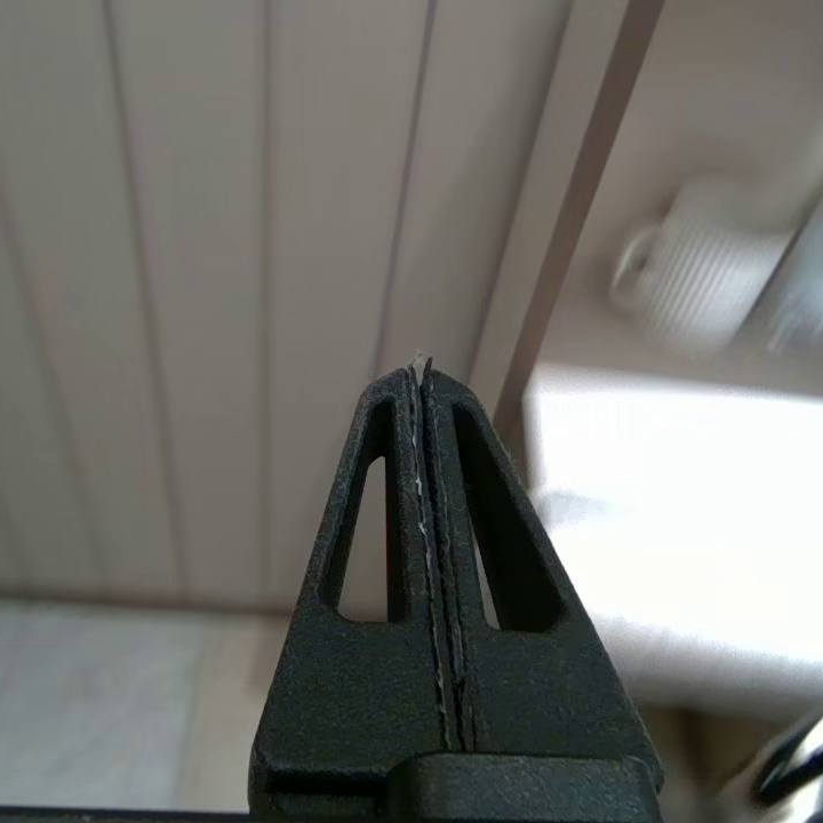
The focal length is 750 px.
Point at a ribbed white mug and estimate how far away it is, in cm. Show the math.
Location: (697, 258)
Endpoints: (649, 337), (746, 187)
Span in the image = √((746 - 649)² + (337 - 187)²) = 179 px
Physical span ≈ 14.8 cm
Distance from the camera = focal length · physical span / span in the image = 750 · 14.8 / 179 = 62.0 cm
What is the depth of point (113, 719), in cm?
107.6
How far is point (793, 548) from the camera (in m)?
0.482
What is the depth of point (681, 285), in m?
0.592
